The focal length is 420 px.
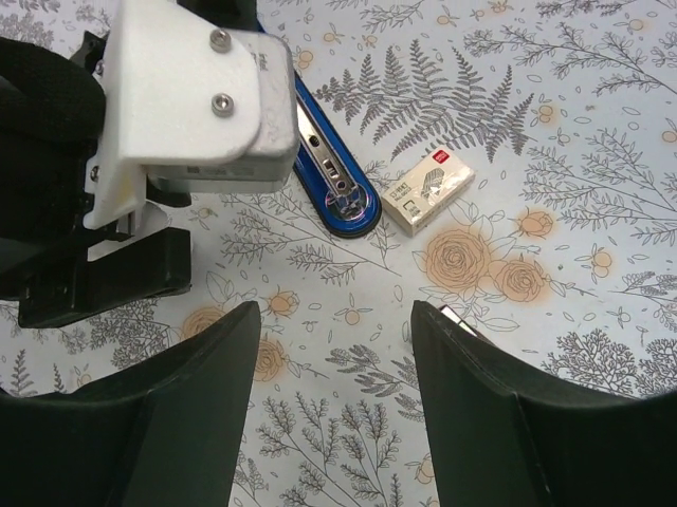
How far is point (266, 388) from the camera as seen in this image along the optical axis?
26.4 centimetres

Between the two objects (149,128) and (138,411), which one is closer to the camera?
(138,411)

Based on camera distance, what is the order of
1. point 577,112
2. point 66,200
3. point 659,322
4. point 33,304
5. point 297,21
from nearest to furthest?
1. point 66,200
2. point 33,304
3. point 659,322
4. point 577,112
5. point 297,21

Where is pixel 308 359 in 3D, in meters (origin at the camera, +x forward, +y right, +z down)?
(0.265, -0.019, 0.065)

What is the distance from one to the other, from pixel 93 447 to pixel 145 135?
0.251 ft

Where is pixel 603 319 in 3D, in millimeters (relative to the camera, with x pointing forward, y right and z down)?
(247, 159, 37)

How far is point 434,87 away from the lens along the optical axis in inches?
11.84

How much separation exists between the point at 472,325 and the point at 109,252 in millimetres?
202

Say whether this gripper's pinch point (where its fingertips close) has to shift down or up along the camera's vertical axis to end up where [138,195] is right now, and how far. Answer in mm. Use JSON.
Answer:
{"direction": "up", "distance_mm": 37}

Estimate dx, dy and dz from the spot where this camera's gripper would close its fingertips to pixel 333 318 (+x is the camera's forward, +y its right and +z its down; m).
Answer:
(0.120, -0.002, 0.020)

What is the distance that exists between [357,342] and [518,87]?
21.2cm

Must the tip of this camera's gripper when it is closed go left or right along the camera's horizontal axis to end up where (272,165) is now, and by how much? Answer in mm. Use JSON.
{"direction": "left", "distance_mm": 18}

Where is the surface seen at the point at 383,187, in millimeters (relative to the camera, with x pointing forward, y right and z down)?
(287, 31, -49)

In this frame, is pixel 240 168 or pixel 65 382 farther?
pixel 65 382

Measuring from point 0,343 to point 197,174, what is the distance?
0.921 feet

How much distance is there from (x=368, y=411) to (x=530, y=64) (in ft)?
0.867

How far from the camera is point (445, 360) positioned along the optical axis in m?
0.102

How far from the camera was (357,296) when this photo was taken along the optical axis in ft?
0.888

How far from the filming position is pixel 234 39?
10.9 centimetres

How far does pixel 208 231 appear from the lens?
0.296 m

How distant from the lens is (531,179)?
274 mm

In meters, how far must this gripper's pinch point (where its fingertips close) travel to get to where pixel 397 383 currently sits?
0.125

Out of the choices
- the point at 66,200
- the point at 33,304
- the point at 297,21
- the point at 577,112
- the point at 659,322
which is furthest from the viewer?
the point at 297,21

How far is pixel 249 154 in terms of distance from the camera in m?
0.113

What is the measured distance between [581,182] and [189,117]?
25.7cm

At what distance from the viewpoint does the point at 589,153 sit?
273 mm

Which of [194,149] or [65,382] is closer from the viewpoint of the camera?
[194,149]
